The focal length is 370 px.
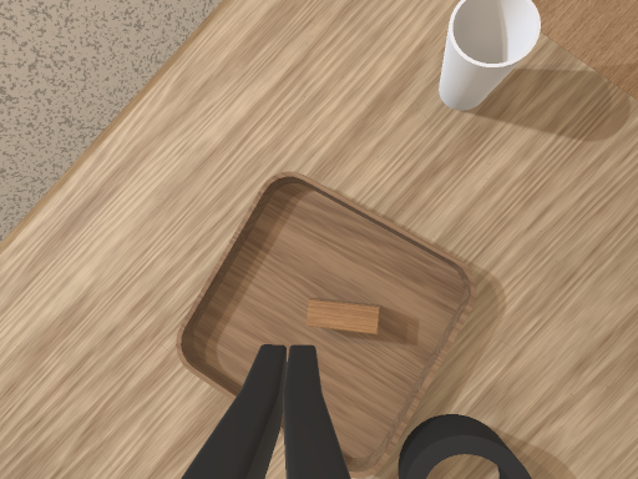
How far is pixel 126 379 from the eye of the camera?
0.393 meters

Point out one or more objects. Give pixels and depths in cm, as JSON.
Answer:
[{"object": "tray", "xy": [330, 263], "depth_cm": 37.5}, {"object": "cup", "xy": [486, 43], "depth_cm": 34.0}, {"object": "block", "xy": [343, 316], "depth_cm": 33.4}]

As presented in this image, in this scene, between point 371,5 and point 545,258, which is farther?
point 371,5

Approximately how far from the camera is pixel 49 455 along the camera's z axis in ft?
1.296

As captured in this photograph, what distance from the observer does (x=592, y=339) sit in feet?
1.117

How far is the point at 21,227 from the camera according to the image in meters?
0.428

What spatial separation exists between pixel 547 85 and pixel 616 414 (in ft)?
1.032

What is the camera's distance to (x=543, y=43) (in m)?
0.374

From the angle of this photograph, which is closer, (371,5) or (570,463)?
(570,463)

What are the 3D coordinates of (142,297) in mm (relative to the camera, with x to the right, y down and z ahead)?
(-190, 63, 400)

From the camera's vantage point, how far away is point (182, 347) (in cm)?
36.1

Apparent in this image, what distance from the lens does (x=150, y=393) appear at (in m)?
0.388

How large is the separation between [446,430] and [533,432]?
3.63 inches

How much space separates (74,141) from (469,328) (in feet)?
2.216

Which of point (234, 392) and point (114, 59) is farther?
point (114, 59)

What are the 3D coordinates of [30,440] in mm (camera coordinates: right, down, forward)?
(-311, 217, 399)

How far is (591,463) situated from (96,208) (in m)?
0.553

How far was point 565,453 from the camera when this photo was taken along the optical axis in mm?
334
